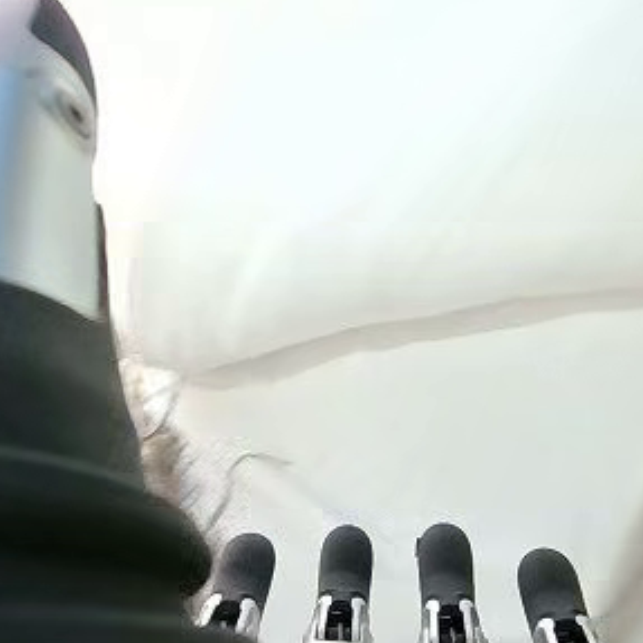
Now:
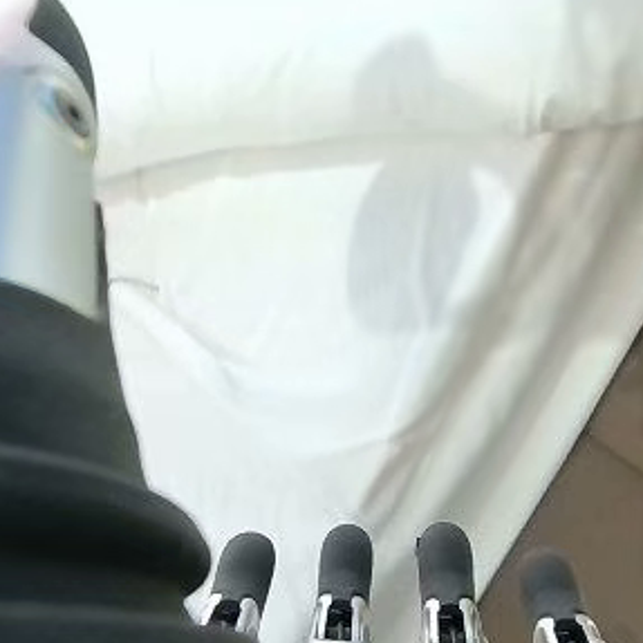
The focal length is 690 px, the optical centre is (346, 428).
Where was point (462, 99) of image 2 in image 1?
[642, 256]
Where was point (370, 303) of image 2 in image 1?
[545, 466]
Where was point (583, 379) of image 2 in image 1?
out of view
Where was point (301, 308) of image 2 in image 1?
[459, 473]
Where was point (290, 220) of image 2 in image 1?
[438, 385]
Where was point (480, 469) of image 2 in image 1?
out of view
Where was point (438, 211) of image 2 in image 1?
[618, 367]
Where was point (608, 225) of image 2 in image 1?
out of view
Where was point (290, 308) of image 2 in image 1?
[446, 473]
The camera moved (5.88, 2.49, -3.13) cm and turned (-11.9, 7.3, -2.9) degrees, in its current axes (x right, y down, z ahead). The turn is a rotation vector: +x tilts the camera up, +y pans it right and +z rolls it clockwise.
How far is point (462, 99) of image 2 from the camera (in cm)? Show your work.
In image 1: (642, 256)
Lens distortion: too large to triangulate
Depth ≈ 44.8 cm
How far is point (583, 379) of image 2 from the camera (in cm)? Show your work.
In image 1: out of view, so can't triangulate
Depth ≈ 54.0 cm
